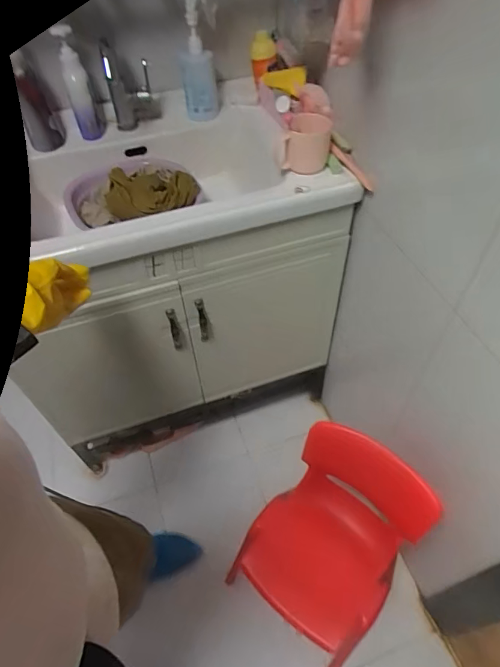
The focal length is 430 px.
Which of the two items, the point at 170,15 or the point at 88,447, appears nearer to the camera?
the point at 170,15

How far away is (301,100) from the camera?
0.94 meters

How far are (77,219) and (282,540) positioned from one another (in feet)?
2.82

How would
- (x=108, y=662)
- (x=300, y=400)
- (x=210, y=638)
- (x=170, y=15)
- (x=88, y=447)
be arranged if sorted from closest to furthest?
1. (x=108, y=662)
2. (x=170, y=15)
3. (x=210, y=638)
4. (x=88, y=447)
5. (x=300, y=400)

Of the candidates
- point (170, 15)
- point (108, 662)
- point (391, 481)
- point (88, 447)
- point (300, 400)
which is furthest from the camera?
point (300, 400)

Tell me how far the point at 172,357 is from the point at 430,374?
30.47 inches

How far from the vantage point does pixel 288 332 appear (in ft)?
3.97

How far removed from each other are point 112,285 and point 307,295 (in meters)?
0.50

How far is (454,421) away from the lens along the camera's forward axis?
50.70 inches

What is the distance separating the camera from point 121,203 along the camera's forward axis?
0.93 metres

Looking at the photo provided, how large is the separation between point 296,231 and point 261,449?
0.86m

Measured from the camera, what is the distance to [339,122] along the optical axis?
1281 millimetres

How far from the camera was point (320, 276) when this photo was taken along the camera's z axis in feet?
3.50

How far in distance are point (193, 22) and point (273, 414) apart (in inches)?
45.56

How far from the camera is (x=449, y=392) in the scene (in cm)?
127.5

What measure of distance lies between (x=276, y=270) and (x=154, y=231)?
0.32m

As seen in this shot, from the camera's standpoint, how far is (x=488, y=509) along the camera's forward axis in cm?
124.8

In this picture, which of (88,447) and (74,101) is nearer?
(74,101)

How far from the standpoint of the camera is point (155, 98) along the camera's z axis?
3.714 feet

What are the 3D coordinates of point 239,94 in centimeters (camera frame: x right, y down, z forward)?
(-2.8, -64.7, 116.3)

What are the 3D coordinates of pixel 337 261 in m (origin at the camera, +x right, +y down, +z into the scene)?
(0.209, -0.172, 1.032)

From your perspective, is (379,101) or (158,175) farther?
(379,101)

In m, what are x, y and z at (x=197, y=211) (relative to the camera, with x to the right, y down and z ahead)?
(-0.100, -0.232, 0.820)
